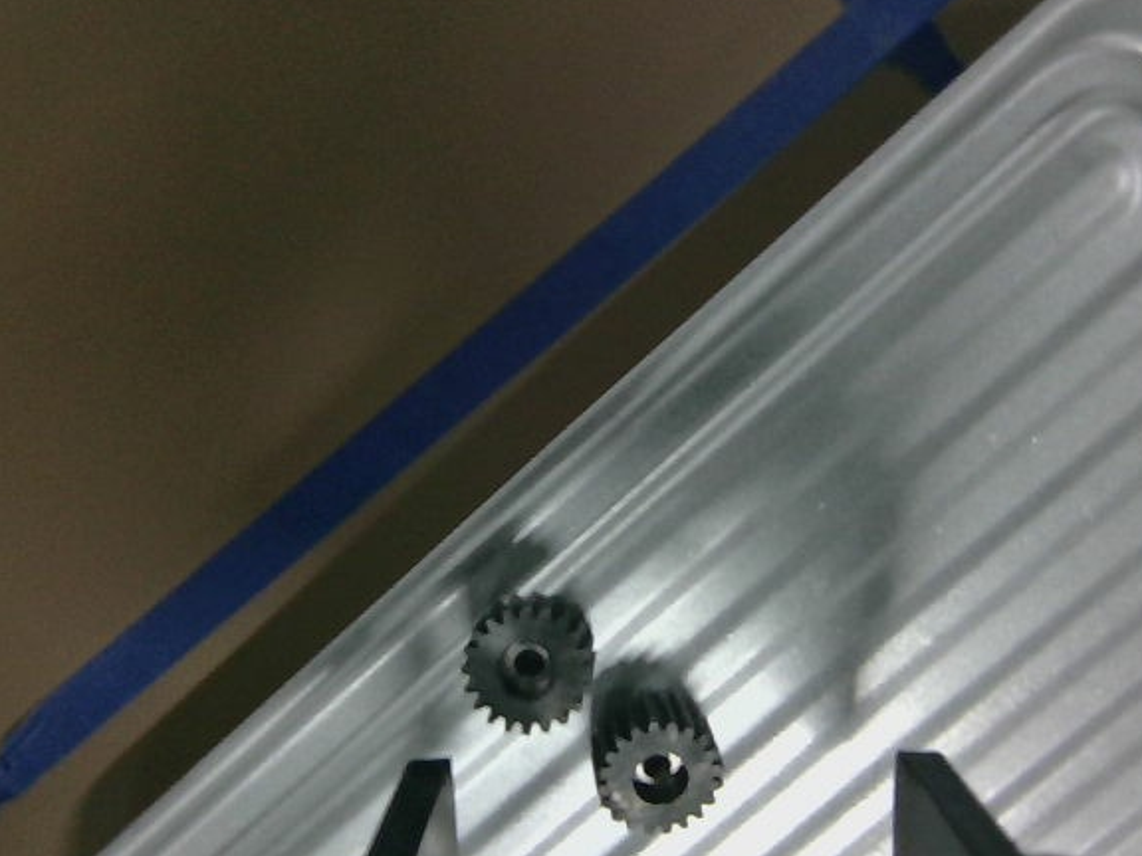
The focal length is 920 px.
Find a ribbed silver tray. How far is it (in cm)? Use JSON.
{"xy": [909, 496], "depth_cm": 15.9}
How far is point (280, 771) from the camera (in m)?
0.162
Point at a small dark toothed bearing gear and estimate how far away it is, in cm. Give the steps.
Location: (530, 650)
Endpoints: (517, 724), (540, 597)
Size in pixels = √((540 − 517)² + (724 − 597)²) = 129 px
Actual size ≈ 2.1 cm
Depth = focal length × actual size / size in pixels = 920 × 2.1 / 129 = 15.0 cm
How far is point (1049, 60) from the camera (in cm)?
14.5
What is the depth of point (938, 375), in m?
0.156
